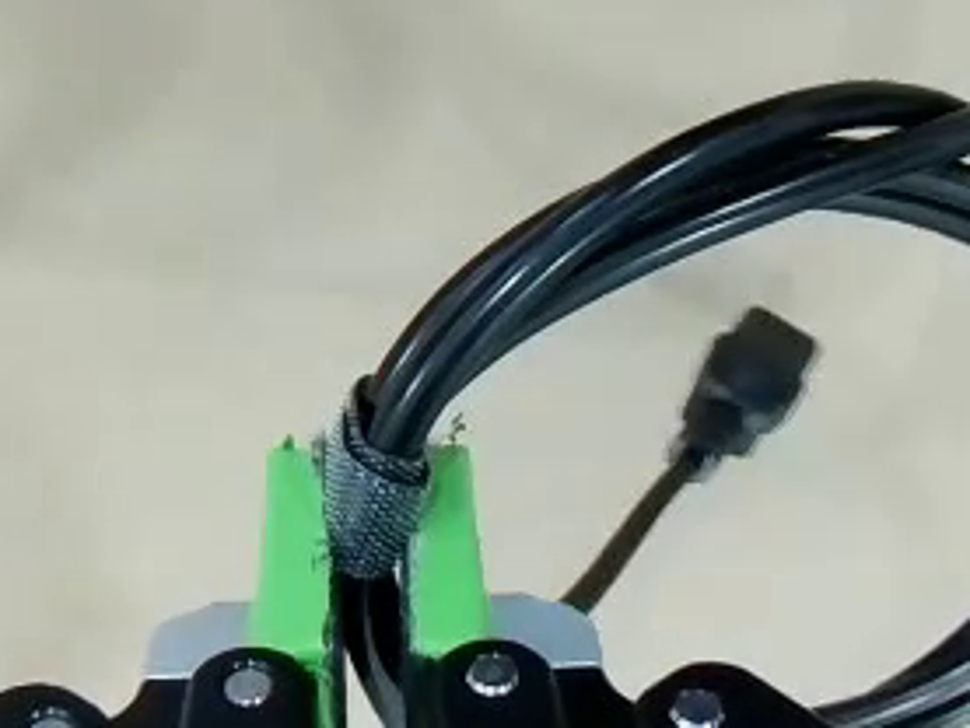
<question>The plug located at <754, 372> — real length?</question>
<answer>Approximately 0.048 metres</answer>
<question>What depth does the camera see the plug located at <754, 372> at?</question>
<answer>Approximately 0.323 metres</answer>
